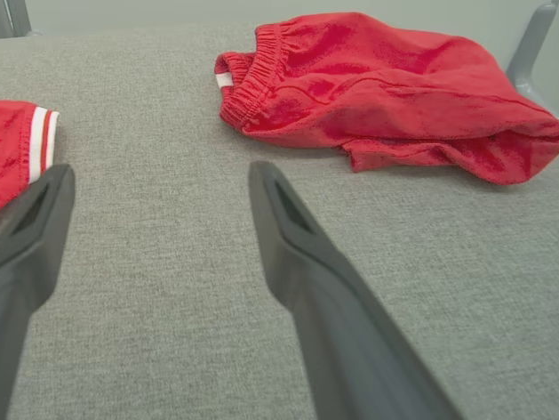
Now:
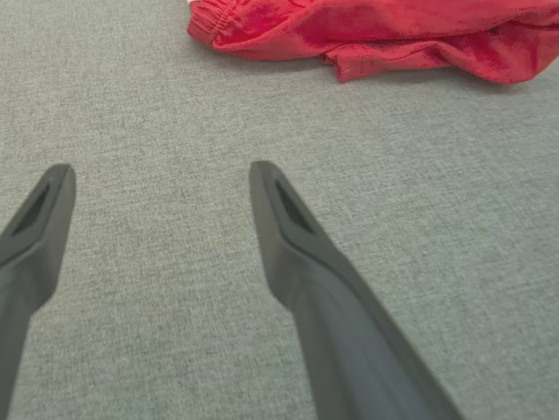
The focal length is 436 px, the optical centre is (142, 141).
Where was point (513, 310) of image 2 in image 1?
[502, 393]
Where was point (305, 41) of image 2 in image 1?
[324, 134]
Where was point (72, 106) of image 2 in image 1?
[115, 175]
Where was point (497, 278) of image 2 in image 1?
[488, 363]
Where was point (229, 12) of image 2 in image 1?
[258, 104]
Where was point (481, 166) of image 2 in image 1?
[477, 259]
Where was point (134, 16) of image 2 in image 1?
[171, 95]
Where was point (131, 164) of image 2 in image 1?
[167, 233]
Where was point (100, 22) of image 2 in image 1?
[141, 99]
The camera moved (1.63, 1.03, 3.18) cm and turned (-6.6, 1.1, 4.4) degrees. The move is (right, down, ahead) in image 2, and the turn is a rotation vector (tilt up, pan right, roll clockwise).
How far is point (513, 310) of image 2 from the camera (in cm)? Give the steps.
Match in image 1: (502, 393)
Lens distortion: too large to triangulate
Estimated depth ≈ 15.3 cm
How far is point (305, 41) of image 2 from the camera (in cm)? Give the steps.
Match in image 1: (324, 134)
Lens distortion: small
Without the rotation = (324, 134) rotated by (6.6, -1.1, -4.4) degrees = (313, 70)
Parallax in y = 70 - 41 = 29 px
Pixels from centre = 70 - 141 = -71 px
Depth = (focal length × move down - pixels from centre × move ahead) / parallax = (436 × 1.03 - (-71) × 3.18) / 29 = (449.08 - (-225.78)) / 29 = 674.86 / 29 = 23.3 cm
